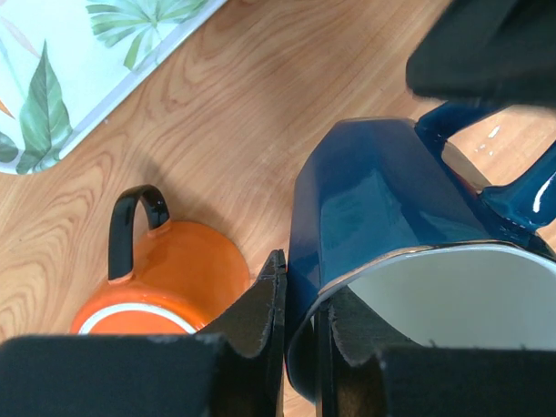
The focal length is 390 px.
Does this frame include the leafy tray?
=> yep
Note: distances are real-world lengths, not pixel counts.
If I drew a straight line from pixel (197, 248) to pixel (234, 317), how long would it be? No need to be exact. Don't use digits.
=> sixteen centimetres
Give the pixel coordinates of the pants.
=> not found
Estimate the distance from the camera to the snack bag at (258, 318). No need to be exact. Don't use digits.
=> not in the image
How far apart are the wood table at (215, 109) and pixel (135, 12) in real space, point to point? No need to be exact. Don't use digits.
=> seven centimetres
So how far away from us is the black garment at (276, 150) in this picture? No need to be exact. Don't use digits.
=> no black garment in view
